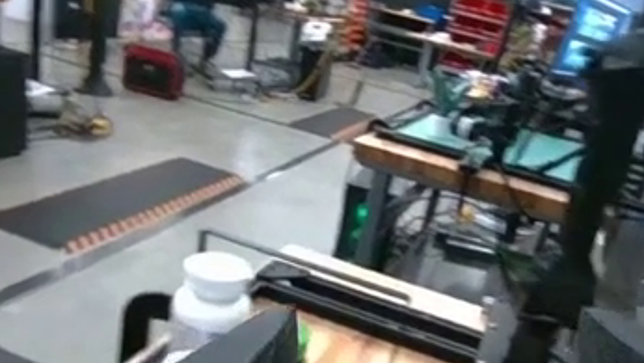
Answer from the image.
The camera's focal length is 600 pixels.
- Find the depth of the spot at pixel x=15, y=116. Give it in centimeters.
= 347
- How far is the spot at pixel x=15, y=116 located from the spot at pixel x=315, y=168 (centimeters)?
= 179
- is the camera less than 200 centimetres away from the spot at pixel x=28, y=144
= No
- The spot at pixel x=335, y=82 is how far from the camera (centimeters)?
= 562
